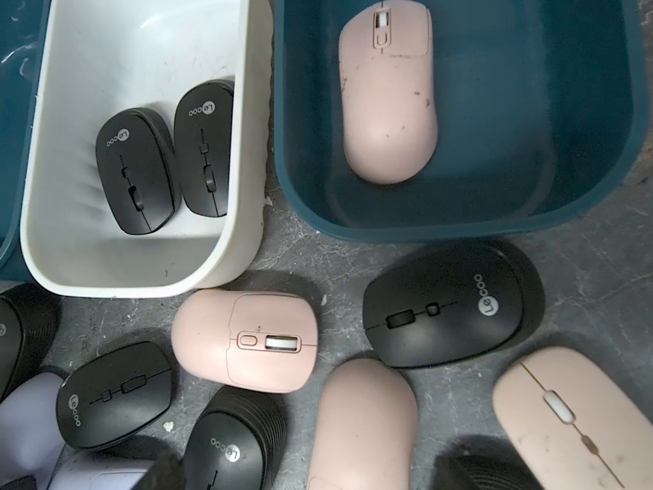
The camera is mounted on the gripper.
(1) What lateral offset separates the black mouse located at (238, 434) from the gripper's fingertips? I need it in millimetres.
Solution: 45 to the left
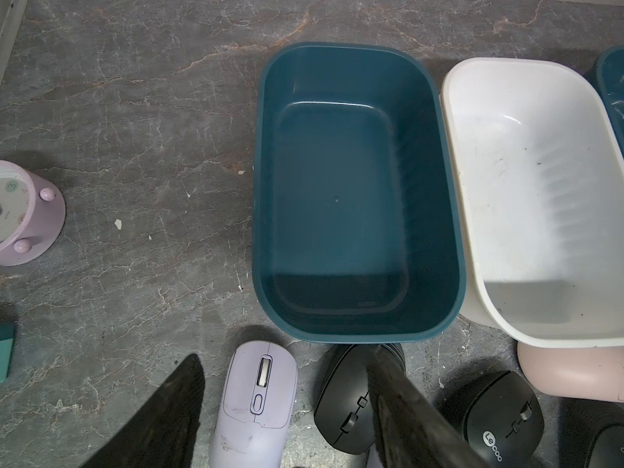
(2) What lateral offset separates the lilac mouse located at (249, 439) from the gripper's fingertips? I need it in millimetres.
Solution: 27 to the left
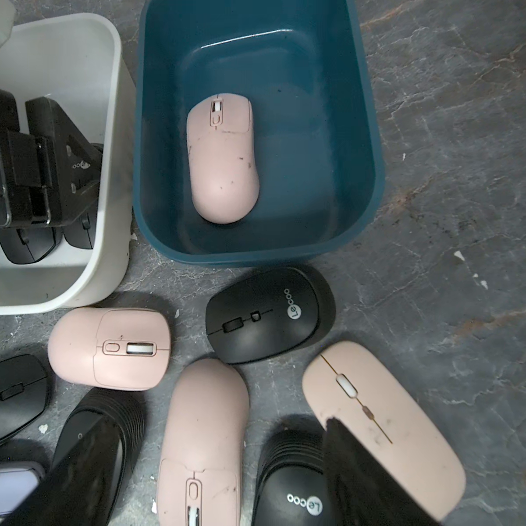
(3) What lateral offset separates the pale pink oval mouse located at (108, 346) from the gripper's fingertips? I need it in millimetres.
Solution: 87 to the left
